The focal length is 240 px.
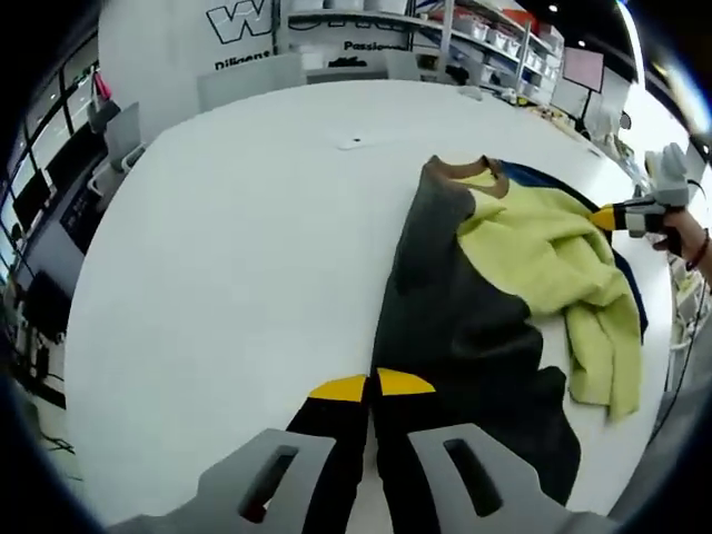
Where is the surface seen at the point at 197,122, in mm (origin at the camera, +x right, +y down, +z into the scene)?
(-480, -422, 468)

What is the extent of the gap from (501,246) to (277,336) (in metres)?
0.188

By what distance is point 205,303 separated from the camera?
15.1 centimetres

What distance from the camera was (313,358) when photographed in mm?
134

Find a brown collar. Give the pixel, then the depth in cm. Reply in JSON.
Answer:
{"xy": [462, 169], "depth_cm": 25.0}

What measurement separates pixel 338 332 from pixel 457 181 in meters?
0.198

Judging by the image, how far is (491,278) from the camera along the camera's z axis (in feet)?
0.527

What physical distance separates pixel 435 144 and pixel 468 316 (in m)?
0.290

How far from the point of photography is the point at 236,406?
0.364 ft

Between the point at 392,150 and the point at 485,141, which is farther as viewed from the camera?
the point at 485,141

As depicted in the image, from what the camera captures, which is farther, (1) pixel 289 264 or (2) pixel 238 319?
(1) pixel 289 264

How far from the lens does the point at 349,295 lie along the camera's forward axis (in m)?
0.161

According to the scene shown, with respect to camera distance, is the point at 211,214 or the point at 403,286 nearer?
the point at 403,286

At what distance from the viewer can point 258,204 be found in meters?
0.218

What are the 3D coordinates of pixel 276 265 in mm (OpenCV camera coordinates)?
(-65, -1, 174)

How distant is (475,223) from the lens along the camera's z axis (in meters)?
0.191

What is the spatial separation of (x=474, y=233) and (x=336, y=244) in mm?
120

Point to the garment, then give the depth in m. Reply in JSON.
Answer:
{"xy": [467, 323], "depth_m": 0.127}

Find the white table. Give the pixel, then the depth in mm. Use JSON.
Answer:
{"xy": [245, 245], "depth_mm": 185}

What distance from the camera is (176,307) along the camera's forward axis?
0.147 meters
